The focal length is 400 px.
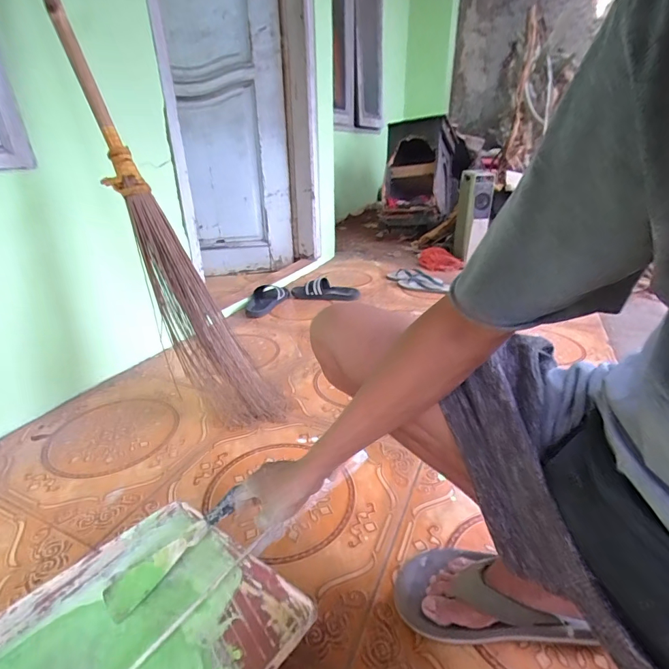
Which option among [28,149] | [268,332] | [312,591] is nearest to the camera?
[312,591]

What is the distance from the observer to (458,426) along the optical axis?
1.417 ft

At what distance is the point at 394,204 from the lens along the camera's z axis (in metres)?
2.594

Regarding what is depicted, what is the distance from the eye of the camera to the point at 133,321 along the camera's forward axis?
3.719 feet

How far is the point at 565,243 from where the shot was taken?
24.7 centimetres

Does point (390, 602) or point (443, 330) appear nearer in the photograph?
point (443, 330)

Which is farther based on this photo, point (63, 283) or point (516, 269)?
point (63, 283)

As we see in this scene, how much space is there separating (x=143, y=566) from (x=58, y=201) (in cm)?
80.8

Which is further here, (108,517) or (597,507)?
(108,517)

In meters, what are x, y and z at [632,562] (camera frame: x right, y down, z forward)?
(0.193, 0.148, 0.257)

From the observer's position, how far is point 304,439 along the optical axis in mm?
802

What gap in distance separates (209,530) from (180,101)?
1.775 m

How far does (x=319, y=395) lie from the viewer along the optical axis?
95.5cm

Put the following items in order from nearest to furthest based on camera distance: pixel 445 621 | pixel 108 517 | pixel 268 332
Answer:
pixel 445 621 → pixel 108 517 → pixel 268 332

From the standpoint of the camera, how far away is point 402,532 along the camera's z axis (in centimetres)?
60.6

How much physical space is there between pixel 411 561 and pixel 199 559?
0.937 ft

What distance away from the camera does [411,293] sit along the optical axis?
162.4 cm

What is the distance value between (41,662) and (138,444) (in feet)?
1.303

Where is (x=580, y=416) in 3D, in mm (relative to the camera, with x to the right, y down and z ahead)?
(242, 81, 390)

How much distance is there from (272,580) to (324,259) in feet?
5.685

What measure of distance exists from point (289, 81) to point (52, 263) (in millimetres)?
1254

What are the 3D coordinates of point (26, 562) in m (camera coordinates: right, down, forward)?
(-0.443, 0.328, 0.570)

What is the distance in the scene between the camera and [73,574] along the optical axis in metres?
0.485
